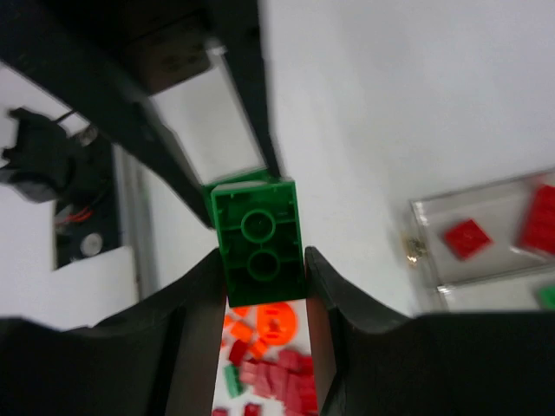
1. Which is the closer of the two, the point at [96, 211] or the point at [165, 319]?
The point at [165, 319]
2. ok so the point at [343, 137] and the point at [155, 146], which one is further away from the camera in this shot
The point at [343, 137]
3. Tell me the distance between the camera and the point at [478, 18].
410 millimeters
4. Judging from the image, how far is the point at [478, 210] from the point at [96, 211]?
475 millimeters
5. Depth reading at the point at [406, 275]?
355 millimeters
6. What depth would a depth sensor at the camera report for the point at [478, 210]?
353 millimeters
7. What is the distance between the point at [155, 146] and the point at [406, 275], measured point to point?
296 millimeters
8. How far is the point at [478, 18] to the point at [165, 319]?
498 millimeters
